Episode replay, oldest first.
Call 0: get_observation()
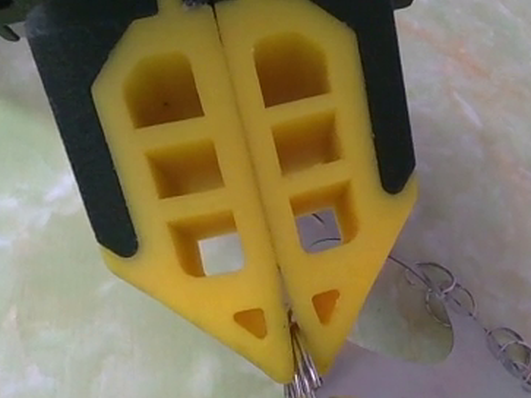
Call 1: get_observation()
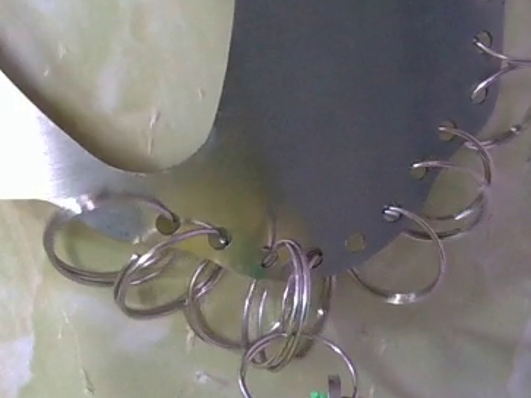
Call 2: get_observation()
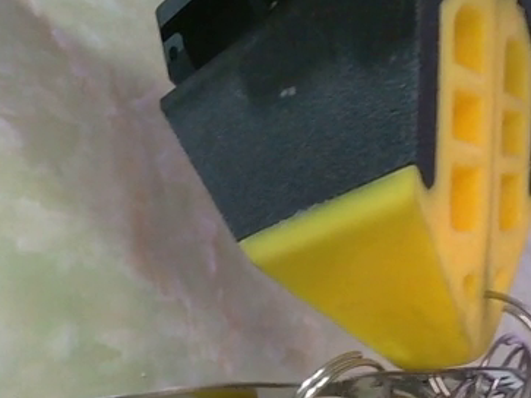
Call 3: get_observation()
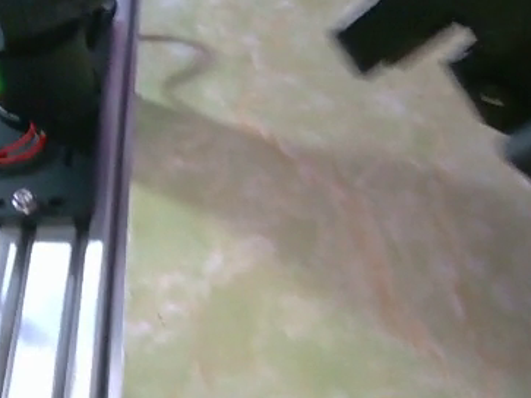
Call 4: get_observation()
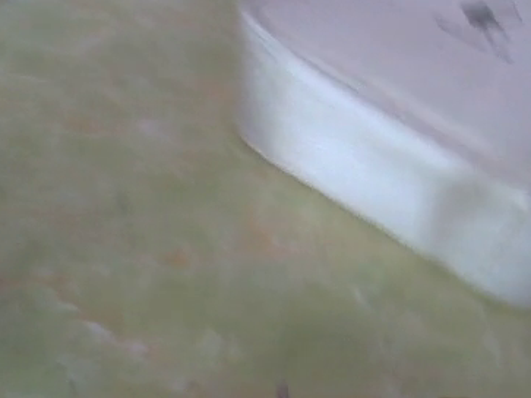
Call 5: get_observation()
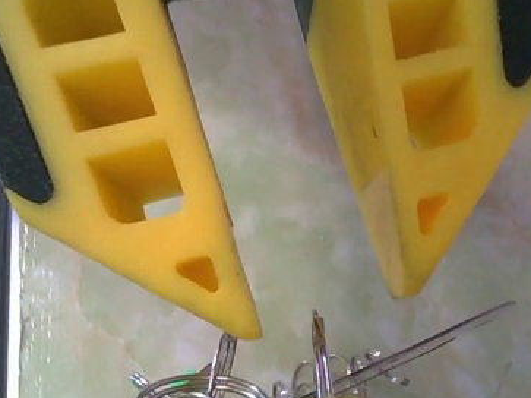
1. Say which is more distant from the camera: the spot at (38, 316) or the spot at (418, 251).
The spot at (38, 316).
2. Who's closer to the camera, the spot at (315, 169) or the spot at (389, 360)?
The spot at (389, 360).
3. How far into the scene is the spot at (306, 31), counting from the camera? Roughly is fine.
125 millimetres.
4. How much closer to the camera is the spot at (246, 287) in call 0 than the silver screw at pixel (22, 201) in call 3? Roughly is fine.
250 millimetres.
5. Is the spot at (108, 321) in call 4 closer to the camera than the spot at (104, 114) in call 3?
Yes.
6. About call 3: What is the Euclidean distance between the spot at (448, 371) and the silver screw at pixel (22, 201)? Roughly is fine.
261 millimetres.
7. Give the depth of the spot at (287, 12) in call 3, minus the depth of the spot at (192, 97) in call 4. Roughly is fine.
72 millimetres.
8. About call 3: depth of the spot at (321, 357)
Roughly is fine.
307 millimetres.
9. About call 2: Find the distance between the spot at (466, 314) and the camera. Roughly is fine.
86 millimetres.
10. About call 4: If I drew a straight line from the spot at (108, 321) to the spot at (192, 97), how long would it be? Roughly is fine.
179 millimetres.
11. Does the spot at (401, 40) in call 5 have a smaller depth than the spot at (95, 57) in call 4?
Yes.
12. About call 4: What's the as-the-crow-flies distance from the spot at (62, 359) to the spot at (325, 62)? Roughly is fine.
207 millimetres.
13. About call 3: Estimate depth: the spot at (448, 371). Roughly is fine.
306 millimetres.
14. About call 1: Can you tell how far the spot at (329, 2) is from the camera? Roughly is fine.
107 millimetres.
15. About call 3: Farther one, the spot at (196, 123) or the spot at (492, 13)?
The spot at (196, 123).
